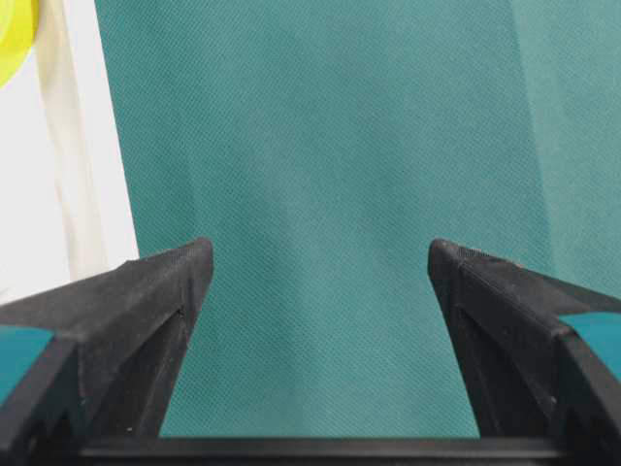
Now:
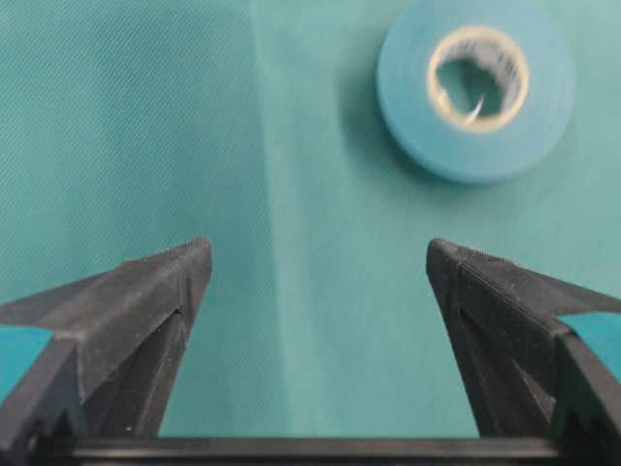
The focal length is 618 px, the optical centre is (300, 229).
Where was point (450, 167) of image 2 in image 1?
out of view
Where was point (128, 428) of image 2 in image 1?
on the gripper
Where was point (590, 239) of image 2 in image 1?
out of view
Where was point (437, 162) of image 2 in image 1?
out of view
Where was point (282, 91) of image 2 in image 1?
out of view
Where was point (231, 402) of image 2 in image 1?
[478, 159]
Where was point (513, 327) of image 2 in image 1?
on the gripper
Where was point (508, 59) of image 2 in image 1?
out of view
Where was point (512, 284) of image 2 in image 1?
on the gripper
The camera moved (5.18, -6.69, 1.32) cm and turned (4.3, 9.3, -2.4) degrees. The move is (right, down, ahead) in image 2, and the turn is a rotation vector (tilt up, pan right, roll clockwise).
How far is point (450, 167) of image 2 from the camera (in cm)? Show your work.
Match in image 1: out of view, so can't triangulate
Estimated depth ~ 21.5 cm
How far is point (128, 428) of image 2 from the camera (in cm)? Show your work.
Match in image 1: it moves with the camera, so can't triangulate
Estimated depth ~ 12.4 cm
